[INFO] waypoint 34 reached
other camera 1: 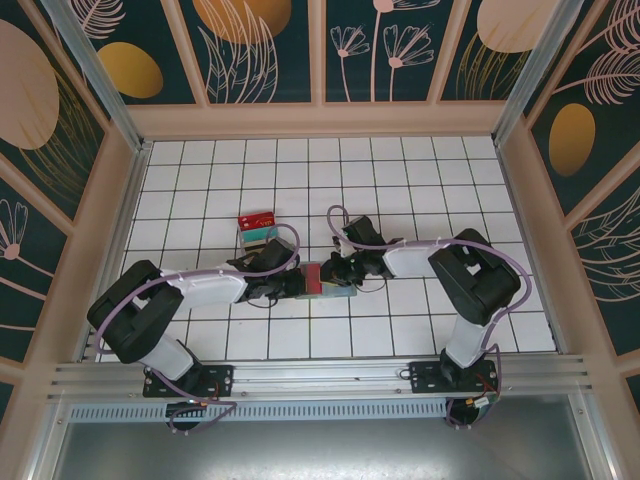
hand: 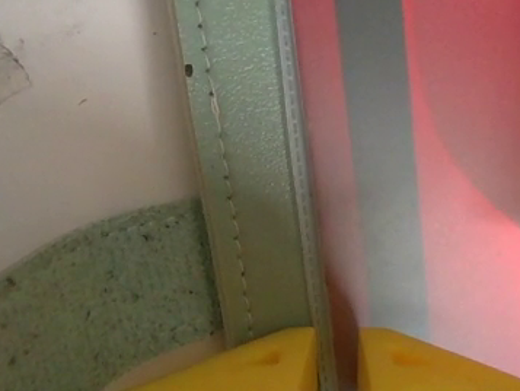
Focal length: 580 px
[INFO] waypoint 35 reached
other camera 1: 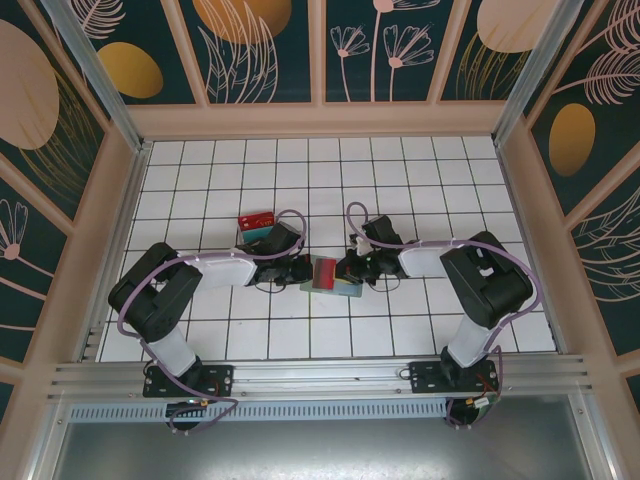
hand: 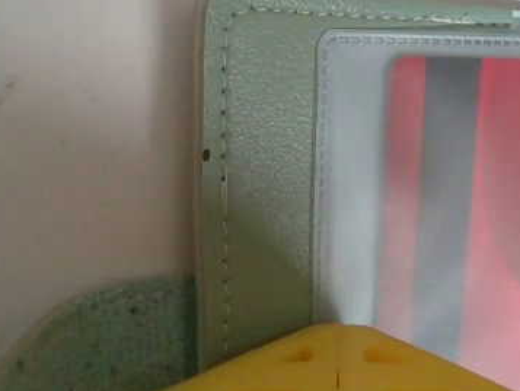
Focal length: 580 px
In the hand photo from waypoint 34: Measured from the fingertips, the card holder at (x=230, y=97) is 5 centimeters away.
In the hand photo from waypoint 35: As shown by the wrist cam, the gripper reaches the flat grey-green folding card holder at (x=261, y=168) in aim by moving up.
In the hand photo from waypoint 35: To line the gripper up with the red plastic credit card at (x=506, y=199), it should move 3 centimeters right and 2 centimeters up.
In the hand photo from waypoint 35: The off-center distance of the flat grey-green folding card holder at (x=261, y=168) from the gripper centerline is 1 centimeter left.
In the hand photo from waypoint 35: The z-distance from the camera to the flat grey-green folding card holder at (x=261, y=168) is 8 centimeters.
